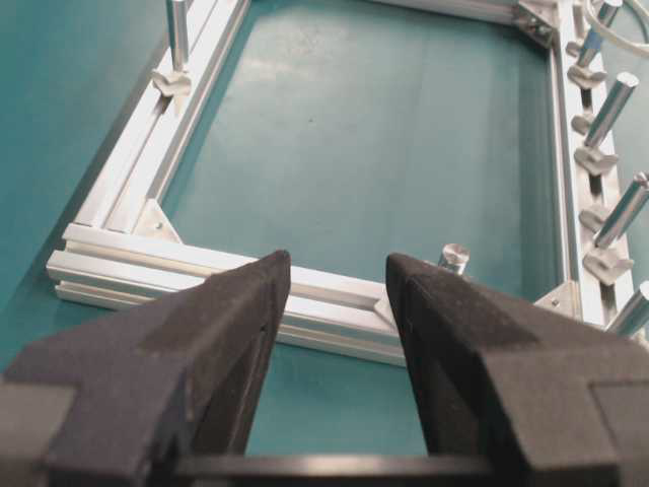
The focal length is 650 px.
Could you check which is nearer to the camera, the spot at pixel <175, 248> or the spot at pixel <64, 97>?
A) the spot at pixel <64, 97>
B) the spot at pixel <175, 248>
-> B)
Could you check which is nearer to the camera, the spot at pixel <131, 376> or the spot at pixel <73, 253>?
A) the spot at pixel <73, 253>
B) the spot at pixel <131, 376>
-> B)
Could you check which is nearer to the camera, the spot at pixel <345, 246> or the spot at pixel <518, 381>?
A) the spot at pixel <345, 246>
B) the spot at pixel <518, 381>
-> B)
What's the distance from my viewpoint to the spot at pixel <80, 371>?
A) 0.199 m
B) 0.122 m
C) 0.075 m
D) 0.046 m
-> C)
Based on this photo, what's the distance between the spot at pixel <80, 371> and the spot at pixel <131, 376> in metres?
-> 0.006 m
